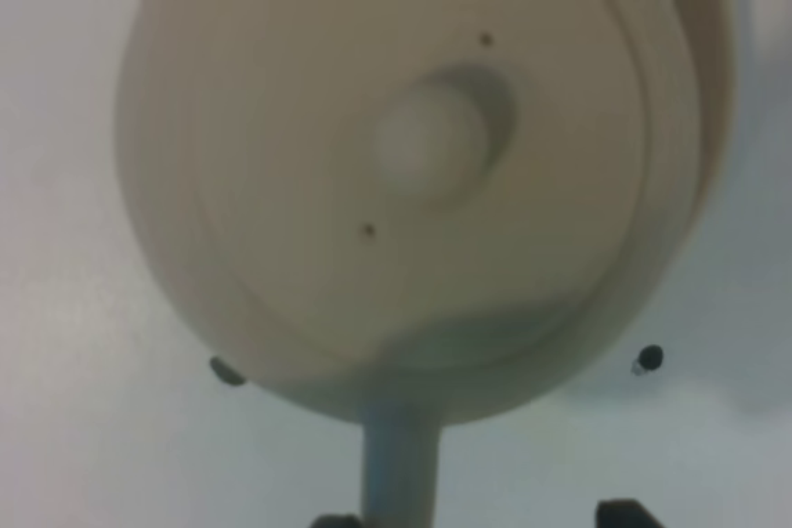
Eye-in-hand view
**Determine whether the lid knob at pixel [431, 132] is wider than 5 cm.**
no

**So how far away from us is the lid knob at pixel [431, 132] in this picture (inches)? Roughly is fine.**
about 6 in

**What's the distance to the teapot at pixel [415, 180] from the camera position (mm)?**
about 164 mm

